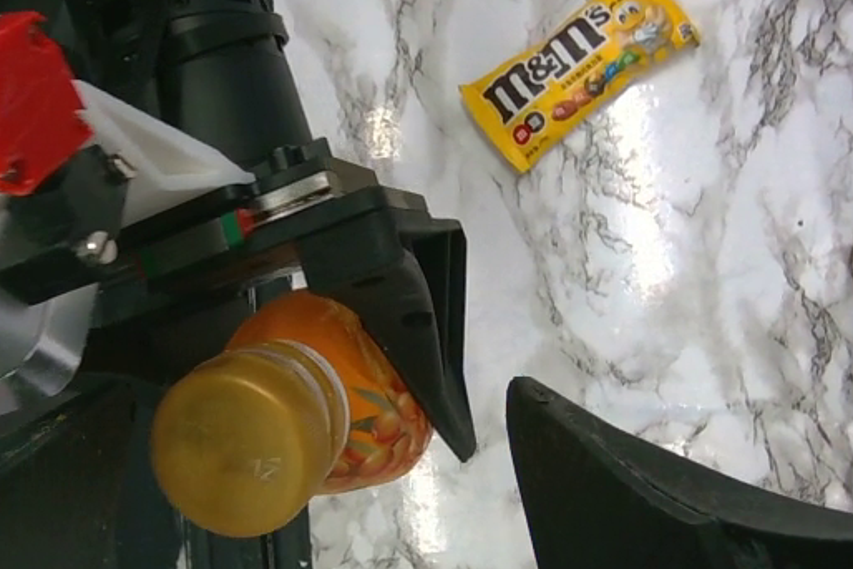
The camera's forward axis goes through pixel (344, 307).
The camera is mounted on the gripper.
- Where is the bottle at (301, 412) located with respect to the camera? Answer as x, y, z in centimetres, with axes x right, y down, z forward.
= (-0.9, 2.3, 14.1)
